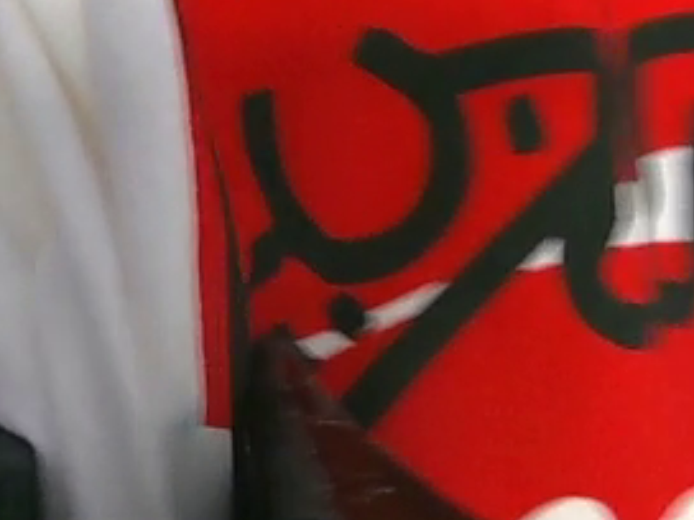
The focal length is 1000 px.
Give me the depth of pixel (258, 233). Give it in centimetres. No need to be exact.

~16 centimetres

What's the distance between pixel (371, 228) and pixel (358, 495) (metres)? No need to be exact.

~0.09 metres

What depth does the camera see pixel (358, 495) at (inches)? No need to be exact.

~3 inches

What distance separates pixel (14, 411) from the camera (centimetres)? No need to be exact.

~10 centimetres

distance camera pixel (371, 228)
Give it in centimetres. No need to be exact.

~17 centimetres

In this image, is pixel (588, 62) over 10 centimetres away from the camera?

yes

